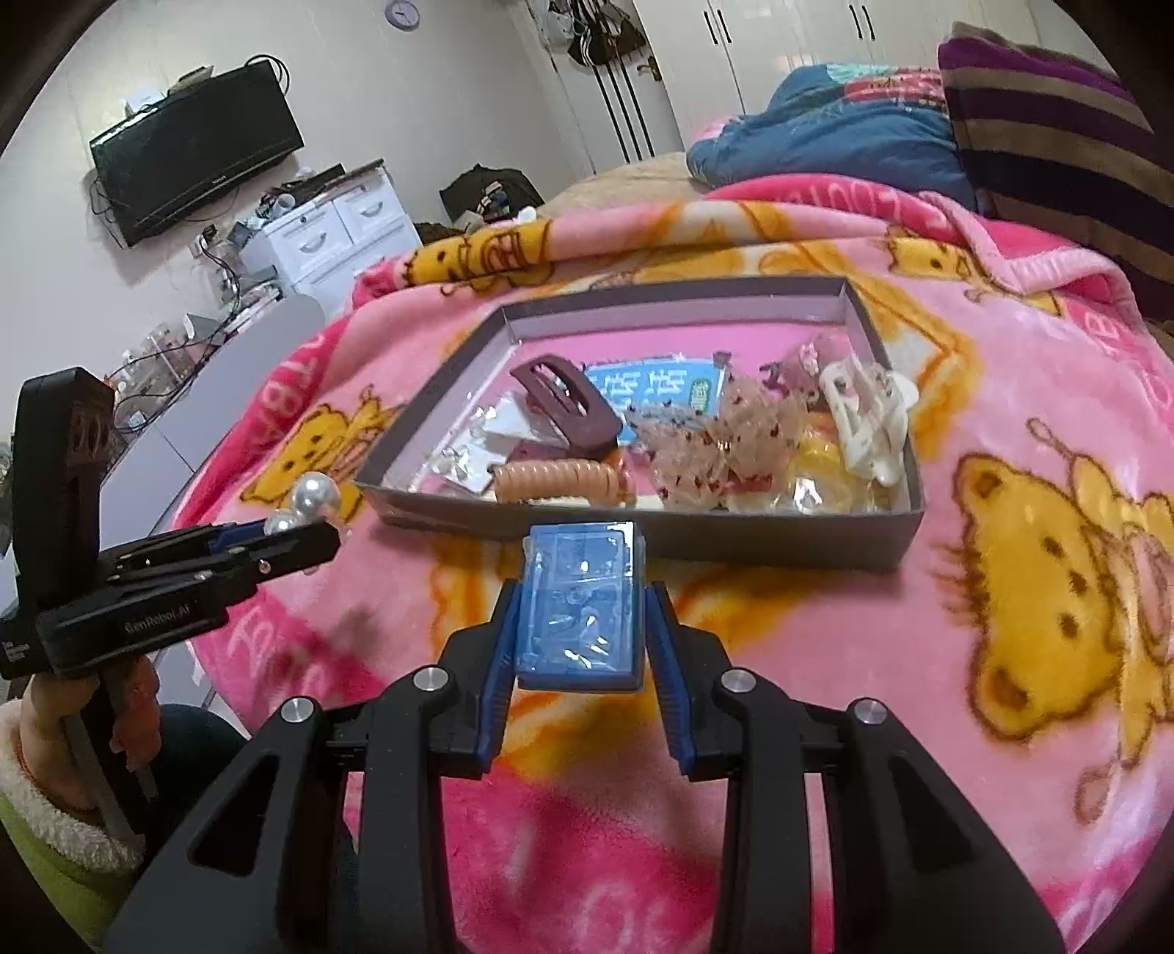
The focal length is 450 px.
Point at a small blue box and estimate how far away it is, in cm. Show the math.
Location: (580, 624)
Opposite edges: (521, 607), (643, 607)
Apparent size = 643 − 521 = 122 px
True size ≈ 3.0 cm
Distance = focal length × true size / apparent size = 450 × 3.0 / 122 = 11.1 cm
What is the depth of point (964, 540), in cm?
15.3
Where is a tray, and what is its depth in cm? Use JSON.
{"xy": [752, 319], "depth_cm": 31.9}
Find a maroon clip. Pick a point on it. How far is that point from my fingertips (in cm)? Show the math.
Where the fingertips would meet: pixel (588, 608), depth ≈ 12.9 cm
Maroon clip: pixel (577, 409), depth ≈ 25.3 cm
Forward = object depth − fingertip depth = 25.3 − 12.9 = 12.4 cm
Right of the fingertips ≈ -0.5 cm
Down from the fingertips ≈ -7.9 cm
Total distance = √(forward² + right² + down²) = √(12.4² + (-0.5)² + (-7.9)²) = 14.7 cm
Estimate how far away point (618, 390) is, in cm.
29.8
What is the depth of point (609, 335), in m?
0.36
